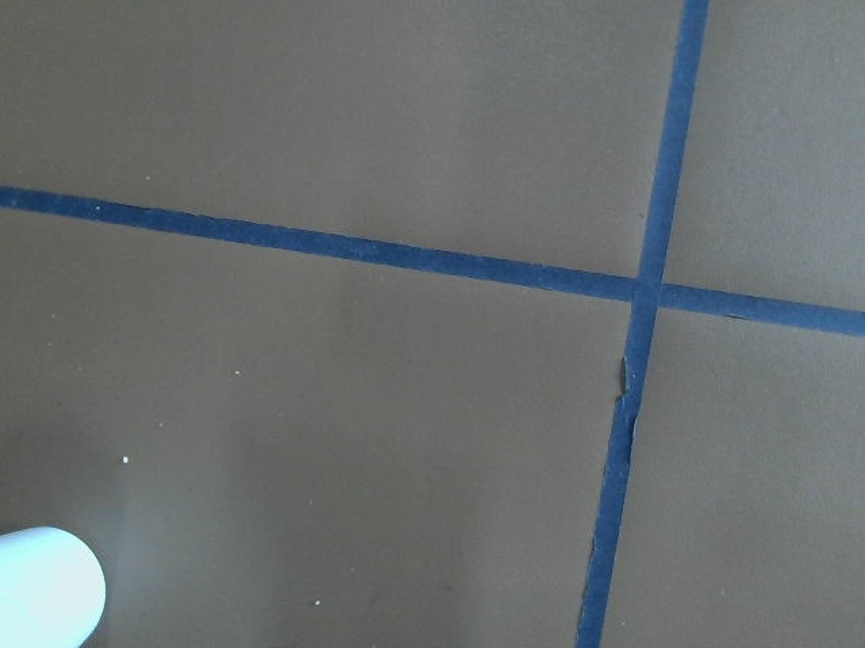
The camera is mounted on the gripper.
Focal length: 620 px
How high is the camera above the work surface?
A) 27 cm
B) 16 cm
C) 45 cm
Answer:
A
